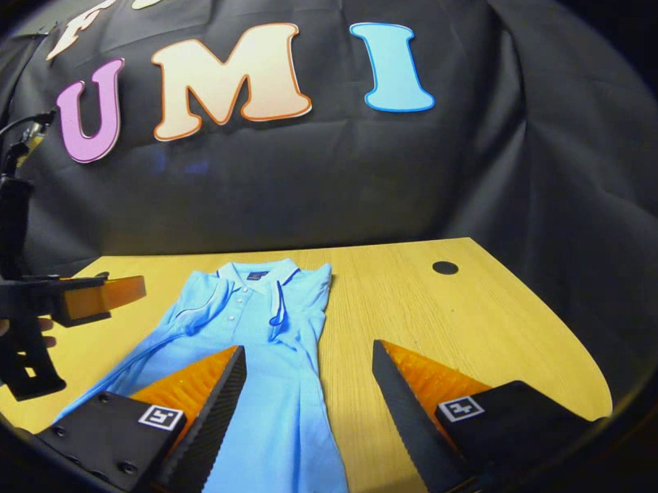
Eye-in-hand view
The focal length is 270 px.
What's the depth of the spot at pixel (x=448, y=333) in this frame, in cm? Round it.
31 centimeters

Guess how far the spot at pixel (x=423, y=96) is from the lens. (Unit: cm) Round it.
48 centimeters

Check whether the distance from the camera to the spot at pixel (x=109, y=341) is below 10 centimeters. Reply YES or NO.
NO

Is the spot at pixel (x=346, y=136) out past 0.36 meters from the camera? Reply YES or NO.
YES

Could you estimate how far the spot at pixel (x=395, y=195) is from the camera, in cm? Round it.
58 centimeters

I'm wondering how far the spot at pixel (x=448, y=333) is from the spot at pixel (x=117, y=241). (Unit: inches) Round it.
32 inches

